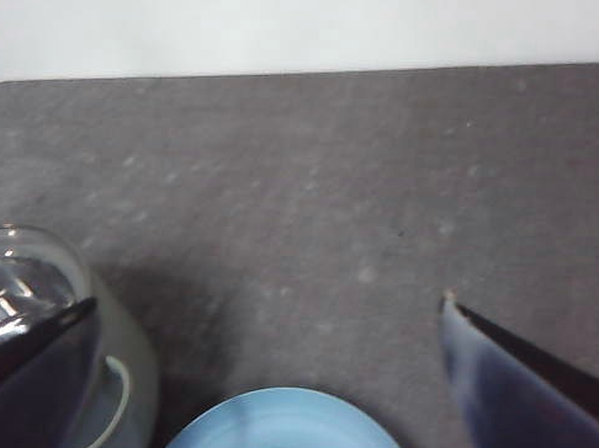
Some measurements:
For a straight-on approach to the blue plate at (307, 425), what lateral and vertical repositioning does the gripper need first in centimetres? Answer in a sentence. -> You point straight at the blue plate after moving 2.8 cm to the right and 22.4 cm down.
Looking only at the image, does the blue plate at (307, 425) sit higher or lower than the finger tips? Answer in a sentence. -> The blue plate at (307, 425) is lower in the image.
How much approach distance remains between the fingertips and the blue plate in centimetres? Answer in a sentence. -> Along the gripper's pointing direction, the blue plate lies ahead of the fingertips by 20.4 cm.
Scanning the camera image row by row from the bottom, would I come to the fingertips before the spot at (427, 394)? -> No.
